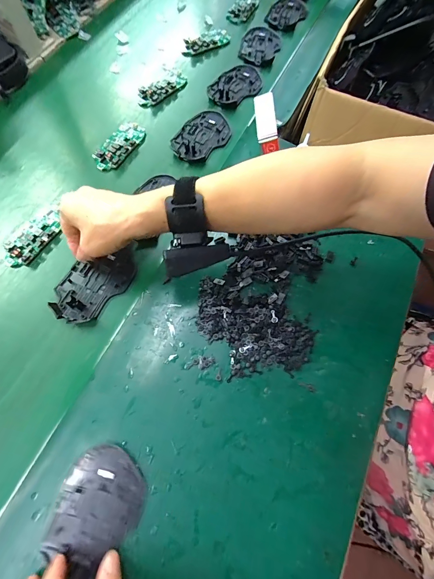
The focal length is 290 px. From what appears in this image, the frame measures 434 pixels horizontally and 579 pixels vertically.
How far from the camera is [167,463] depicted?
0.287 metres

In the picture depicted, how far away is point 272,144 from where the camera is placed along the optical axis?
0.420m

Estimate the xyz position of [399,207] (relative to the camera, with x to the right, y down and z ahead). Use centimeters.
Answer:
(14.8, -6.6, 23.7)

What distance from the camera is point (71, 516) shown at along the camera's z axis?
266mm

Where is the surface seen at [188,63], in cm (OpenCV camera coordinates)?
(-5.3, -41.9, 54.2)

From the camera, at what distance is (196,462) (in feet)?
0.950

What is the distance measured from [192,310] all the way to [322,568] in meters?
0.268

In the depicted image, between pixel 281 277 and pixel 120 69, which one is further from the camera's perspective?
pixel 120 69

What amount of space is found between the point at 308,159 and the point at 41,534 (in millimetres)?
407

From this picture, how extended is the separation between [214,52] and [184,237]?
0.474 metres

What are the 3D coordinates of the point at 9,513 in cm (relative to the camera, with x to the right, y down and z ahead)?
(-18.8, 20.3, 26.5)

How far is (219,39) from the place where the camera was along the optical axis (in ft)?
1.848

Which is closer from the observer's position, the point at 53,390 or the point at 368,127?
the point at 53,390

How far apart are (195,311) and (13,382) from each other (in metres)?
0.226

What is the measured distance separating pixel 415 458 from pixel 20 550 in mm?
400

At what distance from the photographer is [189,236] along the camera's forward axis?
0.969 feet

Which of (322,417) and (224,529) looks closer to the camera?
(224,529)

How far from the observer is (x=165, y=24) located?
0.582 metres

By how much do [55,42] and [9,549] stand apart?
0.759m

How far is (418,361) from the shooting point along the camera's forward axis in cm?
37.5

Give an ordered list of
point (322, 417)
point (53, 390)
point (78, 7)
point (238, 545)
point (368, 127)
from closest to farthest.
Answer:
point (238, 545)
point (322, 417)
point (53, 390)
point (368, 127)
point (78, 7)

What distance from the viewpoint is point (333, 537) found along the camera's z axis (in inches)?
10.65

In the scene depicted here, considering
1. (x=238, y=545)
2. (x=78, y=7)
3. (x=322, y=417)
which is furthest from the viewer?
(x=78, y=7)
